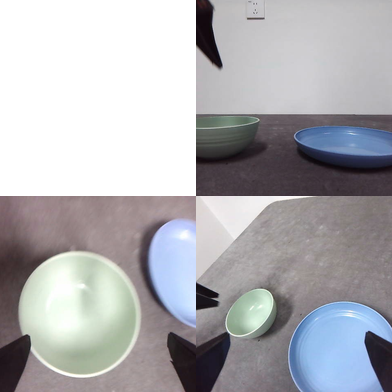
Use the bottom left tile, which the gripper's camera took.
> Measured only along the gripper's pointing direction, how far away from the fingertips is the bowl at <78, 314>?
Approximately 4.8 in.
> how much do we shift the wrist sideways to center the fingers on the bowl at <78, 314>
Left by 1.2 in.
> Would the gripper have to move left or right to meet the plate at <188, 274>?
Right.
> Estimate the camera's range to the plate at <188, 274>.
Approximately 13.6 in.
